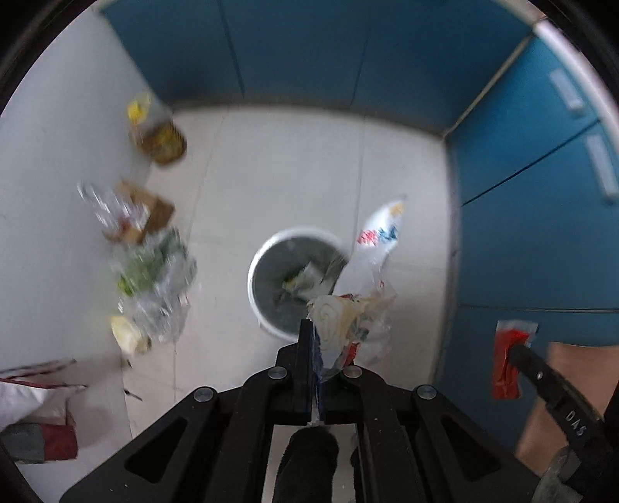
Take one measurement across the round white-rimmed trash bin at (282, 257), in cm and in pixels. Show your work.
Physical size: about 24.0 cm
Edge pixels: (259, 323), (319, 229)
Size in pixels = sqrt((319 - 259)^2 + (323 - 229)^2) = 112 px
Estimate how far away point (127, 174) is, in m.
0.663
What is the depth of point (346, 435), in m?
0.691
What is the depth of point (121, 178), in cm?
63.5
